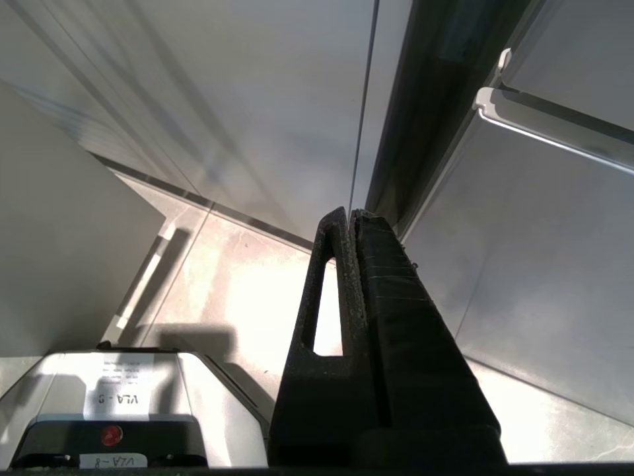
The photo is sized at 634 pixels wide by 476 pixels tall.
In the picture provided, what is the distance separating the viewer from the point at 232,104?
418mm

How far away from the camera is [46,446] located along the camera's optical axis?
24.79 inches

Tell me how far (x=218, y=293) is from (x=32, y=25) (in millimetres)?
588

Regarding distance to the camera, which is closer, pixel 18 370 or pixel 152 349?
pixel 152 349

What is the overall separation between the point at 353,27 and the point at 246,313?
730 mm

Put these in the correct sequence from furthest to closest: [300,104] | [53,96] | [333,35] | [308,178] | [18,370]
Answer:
1. [18,370]
2. [53,96]
3. [308,178]
4. [300,104]
5. [333,35]

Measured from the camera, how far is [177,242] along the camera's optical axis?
36.77 inches

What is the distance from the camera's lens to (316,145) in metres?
0.420

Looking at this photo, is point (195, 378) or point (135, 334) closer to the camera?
point (195, 378)

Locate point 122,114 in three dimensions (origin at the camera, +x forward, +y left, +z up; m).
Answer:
(0.583, 0.268, 0.170)

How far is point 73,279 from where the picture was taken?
0.658 meters

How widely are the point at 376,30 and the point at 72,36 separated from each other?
0.339 meters

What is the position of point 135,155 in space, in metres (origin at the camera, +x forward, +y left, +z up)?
(0.765, 0.329, 0.149)

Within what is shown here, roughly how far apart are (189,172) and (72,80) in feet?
0.731

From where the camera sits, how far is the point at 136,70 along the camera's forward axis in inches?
17.21

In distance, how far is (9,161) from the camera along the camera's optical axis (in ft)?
1.546

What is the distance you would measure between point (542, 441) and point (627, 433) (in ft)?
0.492

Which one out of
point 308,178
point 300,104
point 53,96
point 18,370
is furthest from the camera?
point 18,370

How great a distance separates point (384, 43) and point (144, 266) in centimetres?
80.5

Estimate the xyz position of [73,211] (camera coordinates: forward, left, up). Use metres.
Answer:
(0.599, 0.345, 0.037)

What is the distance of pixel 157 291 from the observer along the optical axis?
0.915 metres

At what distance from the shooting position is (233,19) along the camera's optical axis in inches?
11.67
